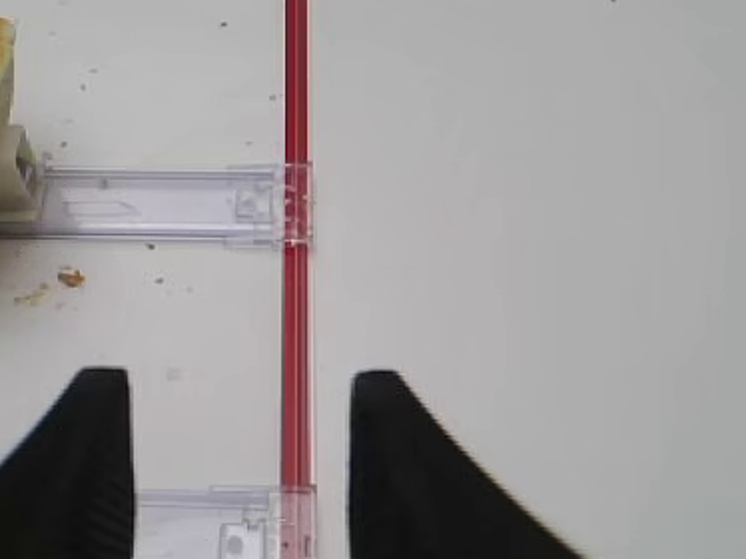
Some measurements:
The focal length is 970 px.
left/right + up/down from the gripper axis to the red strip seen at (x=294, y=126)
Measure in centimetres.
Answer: Right 2.5 centimetres; down 6.8 centimetres.
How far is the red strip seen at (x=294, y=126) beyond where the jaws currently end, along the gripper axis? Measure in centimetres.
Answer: 29.6 centimetres.
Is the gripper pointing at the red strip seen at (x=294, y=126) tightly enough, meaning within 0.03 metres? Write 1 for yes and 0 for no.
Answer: 0
